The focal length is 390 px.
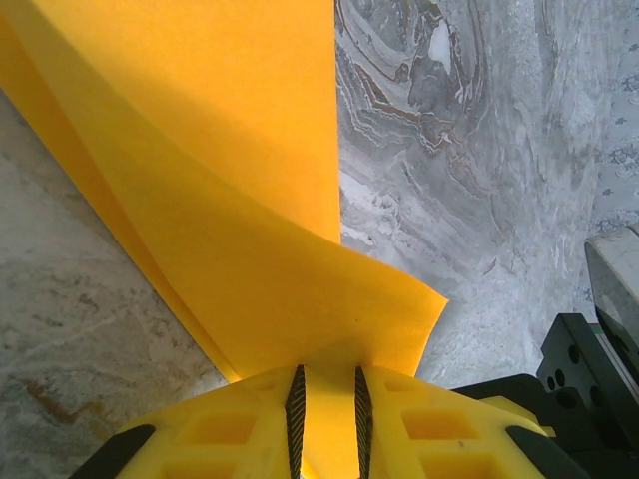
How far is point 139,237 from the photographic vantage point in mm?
75

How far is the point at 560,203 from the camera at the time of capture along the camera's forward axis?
1.331ft

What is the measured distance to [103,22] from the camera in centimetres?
6.3

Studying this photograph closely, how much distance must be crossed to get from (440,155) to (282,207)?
104 millimetres

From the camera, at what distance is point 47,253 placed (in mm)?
66

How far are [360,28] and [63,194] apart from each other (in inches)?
3.75

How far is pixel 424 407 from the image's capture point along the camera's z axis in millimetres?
70

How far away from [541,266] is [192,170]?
39.0 centimetres

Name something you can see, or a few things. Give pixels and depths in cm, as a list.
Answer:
- folded orange paper sheet (200,200): 7.3 cm

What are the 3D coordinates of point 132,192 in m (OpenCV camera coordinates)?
(-0.034, -0.008, 0.068)

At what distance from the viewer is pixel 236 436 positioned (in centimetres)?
6.9

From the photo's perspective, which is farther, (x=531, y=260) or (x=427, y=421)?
(x=531, y=260)

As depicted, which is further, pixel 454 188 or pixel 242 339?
pixel 454 188

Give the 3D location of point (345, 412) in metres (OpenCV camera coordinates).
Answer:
(0.006, 0.048, 0.110)

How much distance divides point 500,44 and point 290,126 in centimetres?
17.3

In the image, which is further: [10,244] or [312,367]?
[312,367]

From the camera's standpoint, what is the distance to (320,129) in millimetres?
105

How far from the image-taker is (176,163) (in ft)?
0.23
